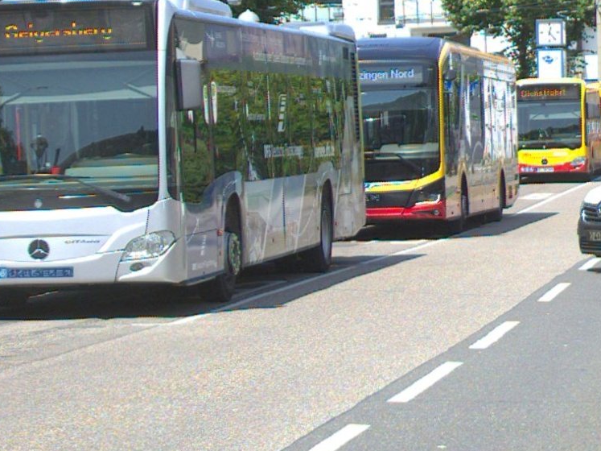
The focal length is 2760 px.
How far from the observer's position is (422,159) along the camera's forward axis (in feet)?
145

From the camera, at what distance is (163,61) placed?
996 inches

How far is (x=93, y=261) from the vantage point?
25221 mm

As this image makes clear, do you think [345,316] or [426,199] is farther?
[426,199]

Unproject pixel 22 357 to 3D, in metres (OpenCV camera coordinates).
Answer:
(-2.02, 0.96, 20.21)

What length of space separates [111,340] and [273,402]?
5.68 m

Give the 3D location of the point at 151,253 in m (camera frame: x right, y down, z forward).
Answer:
(-1.36, 0.25, 25.27)

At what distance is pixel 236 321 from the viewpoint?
23757 mm

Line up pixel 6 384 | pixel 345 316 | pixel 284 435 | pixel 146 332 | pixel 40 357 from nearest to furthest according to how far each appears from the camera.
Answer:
pixel 284 435, pixel 6 384, pixel 40 357, pixel 146 332, pixel 345 316

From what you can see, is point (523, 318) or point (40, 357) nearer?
point (40, 357)

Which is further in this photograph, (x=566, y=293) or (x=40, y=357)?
(x=566, y=293)

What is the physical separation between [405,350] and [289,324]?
117 inches

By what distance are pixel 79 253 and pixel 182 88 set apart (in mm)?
1752

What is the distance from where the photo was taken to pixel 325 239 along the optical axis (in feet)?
104

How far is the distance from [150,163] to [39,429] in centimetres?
1056

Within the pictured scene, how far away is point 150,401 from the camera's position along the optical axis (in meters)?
16.4

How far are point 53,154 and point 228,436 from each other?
43.2 feet

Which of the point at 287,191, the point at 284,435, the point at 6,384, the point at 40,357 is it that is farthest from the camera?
the point at 287,191

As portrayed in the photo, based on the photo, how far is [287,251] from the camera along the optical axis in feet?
96.6

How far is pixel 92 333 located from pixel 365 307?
11.6 ft

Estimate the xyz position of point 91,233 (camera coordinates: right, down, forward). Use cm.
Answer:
(-190, 8, 2526)

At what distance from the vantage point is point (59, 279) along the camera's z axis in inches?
991

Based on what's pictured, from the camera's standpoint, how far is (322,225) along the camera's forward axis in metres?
31.6
